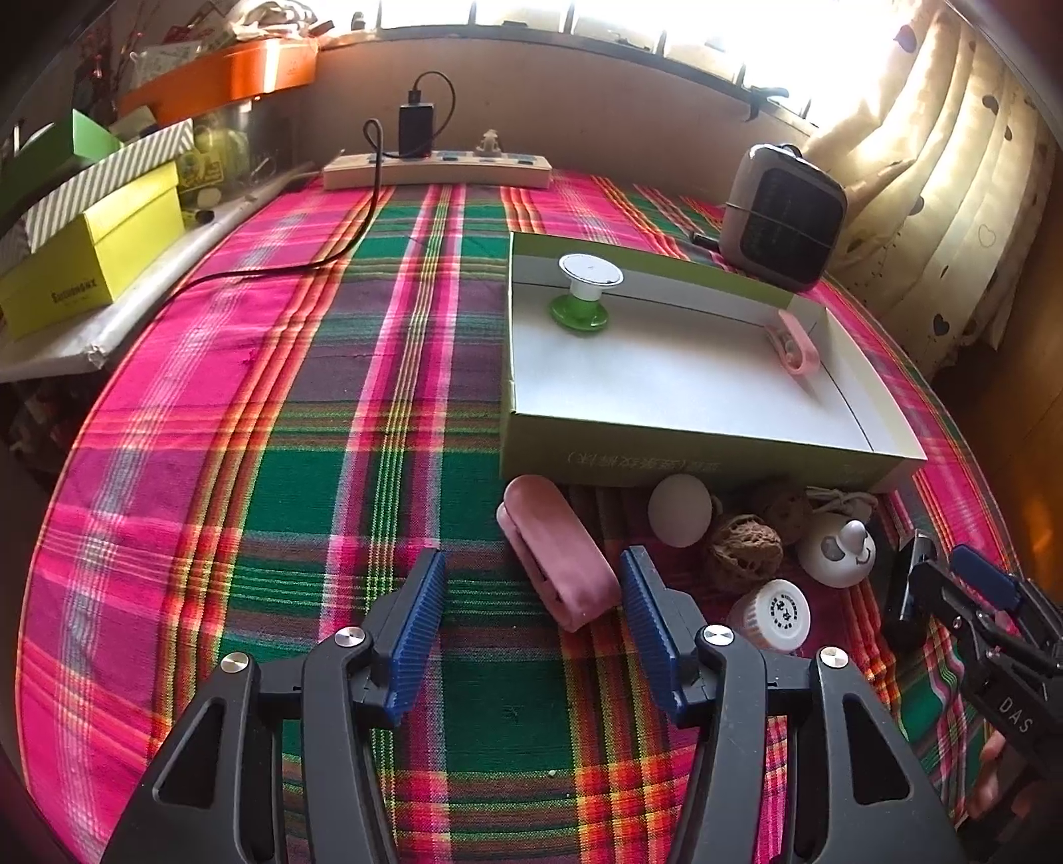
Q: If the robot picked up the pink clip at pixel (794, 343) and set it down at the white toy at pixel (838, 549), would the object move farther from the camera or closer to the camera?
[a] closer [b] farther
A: a
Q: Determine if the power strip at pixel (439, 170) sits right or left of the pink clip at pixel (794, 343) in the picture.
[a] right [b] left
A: b
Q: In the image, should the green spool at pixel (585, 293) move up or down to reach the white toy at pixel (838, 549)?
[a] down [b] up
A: a
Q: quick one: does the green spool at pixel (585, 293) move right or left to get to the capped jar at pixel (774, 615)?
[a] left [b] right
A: b
